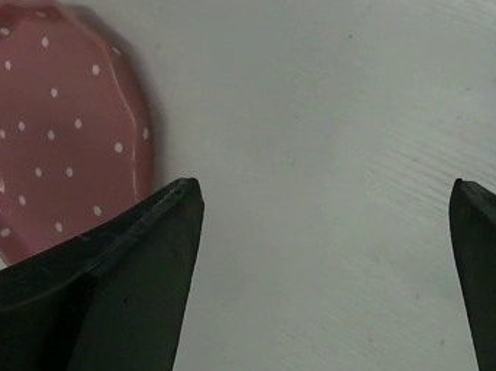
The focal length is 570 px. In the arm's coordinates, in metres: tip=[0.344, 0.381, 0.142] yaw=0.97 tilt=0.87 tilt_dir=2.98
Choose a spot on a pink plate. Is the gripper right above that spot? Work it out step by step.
Pink plate: pixel (48, 122)
Spot straight below the gripper: (459, 128)
Gap right in the picture ≈ -0.279 m
Gap up in the picture ≈ -0.008 m
Picture right, in the arm's axes = (cos(yaw), sin(yaw)) = (cos(0.97), sin(0.97)) = (0.565, 0.825)
Picture up, in the arm's axes = (-sin(yaw), cos(yaw)) = (-0.825, 0.565)
Move = gap right × picture right + gap up × picture up = -0.279 × (0.565, 0.825) + (-0.008) × (-0.825, 0.565) = (-0.151, -0.235) m
New position = tip + move = (0.344, 0.381) + (-0.151, -0.235) = (0.193, 0.146) m
Distance to move = √((-0.151)² + (-0.235)²) = 0.279 m
Lined up (within 0.02 m)? 0.279 ≥ 0.02, so no
